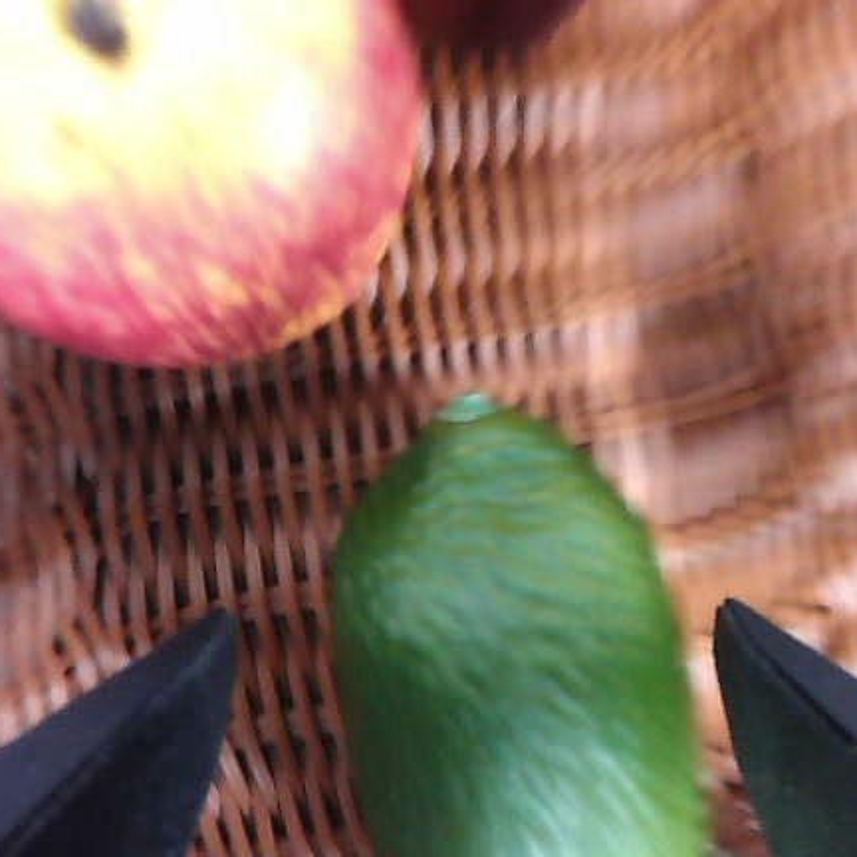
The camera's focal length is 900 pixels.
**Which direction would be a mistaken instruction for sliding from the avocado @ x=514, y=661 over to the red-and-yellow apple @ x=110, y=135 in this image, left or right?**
Right

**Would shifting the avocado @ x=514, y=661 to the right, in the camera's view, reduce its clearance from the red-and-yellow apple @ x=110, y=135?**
No

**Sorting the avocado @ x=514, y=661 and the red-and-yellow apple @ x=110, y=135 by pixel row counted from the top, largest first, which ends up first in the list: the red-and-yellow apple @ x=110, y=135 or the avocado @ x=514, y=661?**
The avocado

